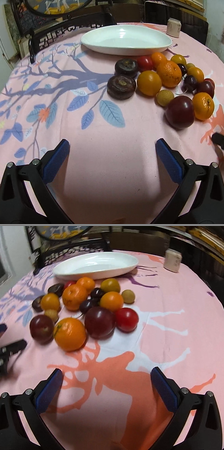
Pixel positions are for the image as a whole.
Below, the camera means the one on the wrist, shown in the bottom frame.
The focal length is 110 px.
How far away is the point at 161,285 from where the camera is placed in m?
0.219

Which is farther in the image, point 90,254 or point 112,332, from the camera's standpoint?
point 90,254

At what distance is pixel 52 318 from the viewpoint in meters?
0.147

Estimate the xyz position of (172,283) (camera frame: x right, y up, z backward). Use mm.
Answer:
(170, 150, -231)

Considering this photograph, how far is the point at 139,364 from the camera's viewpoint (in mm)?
118

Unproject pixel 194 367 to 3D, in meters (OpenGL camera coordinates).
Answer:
(0.114, -0.040, -0.109)

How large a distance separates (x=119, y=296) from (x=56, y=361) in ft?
0.407

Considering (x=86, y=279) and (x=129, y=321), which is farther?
(x=86, y=279)

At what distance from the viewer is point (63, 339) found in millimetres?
107

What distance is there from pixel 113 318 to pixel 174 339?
0.305 feet

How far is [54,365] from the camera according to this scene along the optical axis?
117 millimetres

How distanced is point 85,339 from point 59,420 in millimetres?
108

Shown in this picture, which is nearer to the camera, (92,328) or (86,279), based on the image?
(92,328)

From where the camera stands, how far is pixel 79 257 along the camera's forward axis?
30.8 centimetres

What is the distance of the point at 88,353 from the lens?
0.416 feet

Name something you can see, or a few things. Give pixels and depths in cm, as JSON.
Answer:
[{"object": "red tomato", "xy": [127, 321], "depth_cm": 12.8}]

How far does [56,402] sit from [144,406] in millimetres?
96

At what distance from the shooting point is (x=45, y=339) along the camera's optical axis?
122 mm
